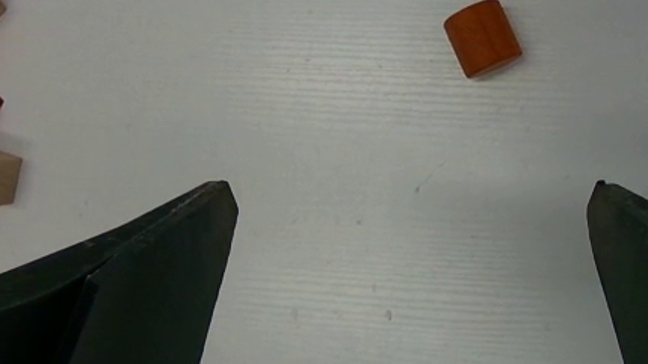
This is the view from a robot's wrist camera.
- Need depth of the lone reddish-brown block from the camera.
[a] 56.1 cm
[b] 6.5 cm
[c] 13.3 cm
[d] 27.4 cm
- d
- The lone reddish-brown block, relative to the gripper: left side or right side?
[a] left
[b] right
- b
